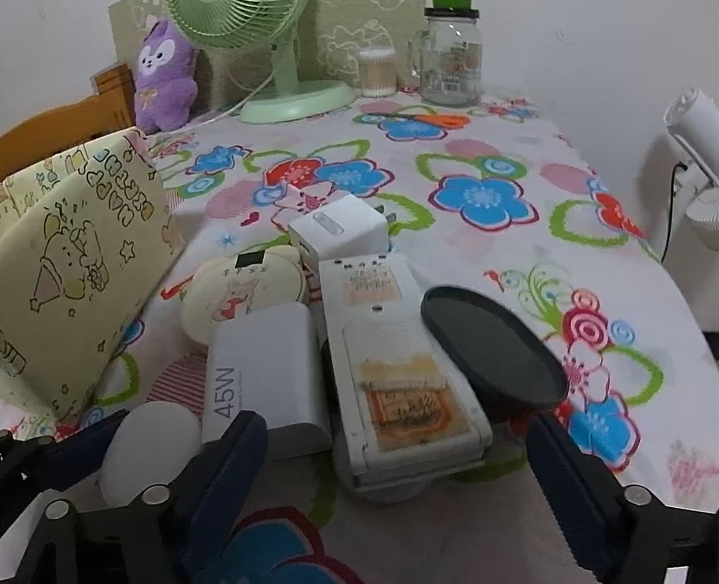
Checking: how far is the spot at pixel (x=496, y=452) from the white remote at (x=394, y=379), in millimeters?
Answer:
51 mm
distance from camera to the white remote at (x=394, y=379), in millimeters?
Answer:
126 mm
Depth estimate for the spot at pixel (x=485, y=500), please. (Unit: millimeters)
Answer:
117 mm
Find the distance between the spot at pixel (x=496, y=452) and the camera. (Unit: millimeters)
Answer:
130 mm
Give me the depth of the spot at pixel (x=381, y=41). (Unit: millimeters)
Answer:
529 mm
